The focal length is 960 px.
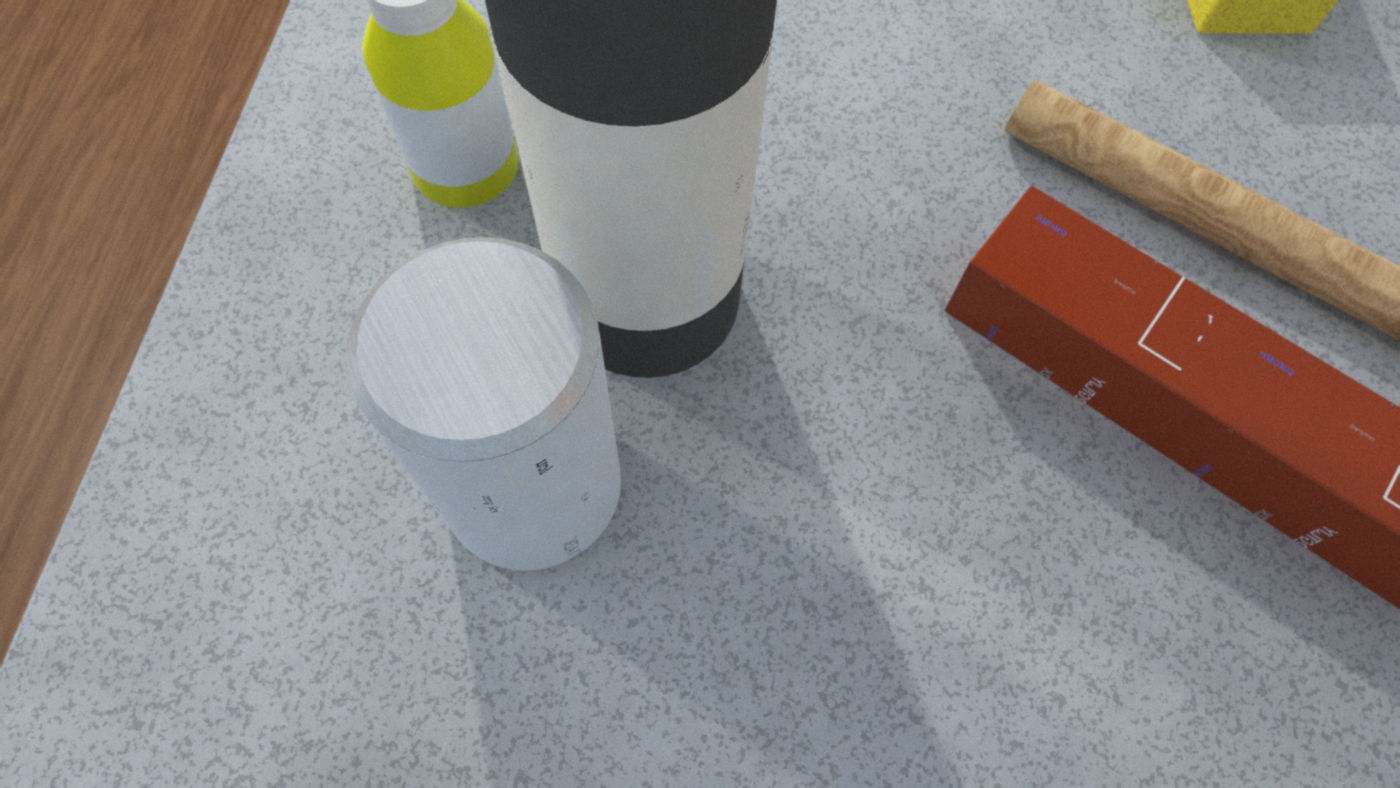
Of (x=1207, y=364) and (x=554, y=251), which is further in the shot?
(x=1207, y=364)

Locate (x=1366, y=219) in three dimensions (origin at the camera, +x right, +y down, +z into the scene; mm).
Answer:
(292, -76, 420)

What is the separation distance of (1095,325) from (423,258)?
0.780 ft

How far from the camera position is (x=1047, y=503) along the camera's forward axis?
0.363m

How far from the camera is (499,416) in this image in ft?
0.787

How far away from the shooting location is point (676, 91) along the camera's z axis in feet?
0.769

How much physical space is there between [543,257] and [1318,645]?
0.999ft

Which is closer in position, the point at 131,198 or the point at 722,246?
the point at 722,246

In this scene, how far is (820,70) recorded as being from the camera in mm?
447

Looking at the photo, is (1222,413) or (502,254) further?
(1222,413)

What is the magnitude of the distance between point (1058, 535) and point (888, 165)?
6.92 inches

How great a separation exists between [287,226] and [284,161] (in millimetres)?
34

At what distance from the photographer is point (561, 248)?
0.312 m

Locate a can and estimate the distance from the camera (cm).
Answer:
(492, 397), 24.2 cm

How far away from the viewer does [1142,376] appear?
34.5cm

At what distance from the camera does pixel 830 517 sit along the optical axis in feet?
1.175

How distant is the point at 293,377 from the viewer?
376 mm

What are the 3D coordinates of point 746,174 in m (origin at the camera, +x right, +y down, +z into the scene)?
(0.014, -0.067, 0.293)
